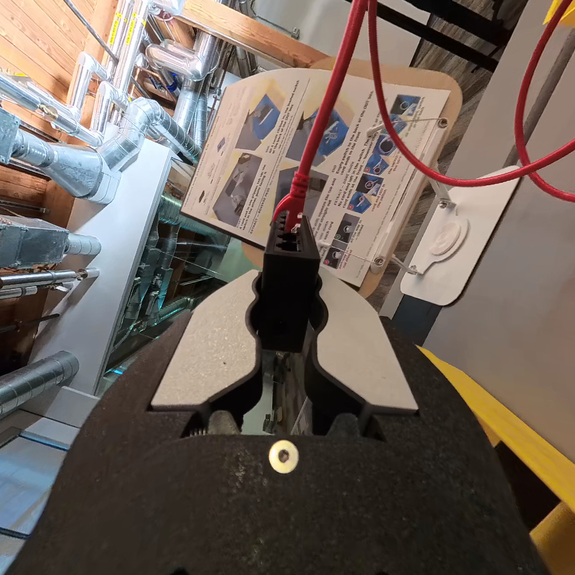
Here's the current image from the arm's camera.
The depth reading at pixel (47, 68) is 6.9 feet.
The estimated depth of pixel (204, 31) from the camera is 8.4 feet.
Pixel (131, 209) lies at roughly 8.4 feet from the camera.
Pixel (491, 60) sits 4.7 feet from the camera.
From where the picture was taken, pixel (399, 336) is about 0.3 feet away.
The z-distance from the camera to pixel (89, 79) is 6.8 feet.
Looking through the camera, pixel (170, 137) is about 8.7 feet away.
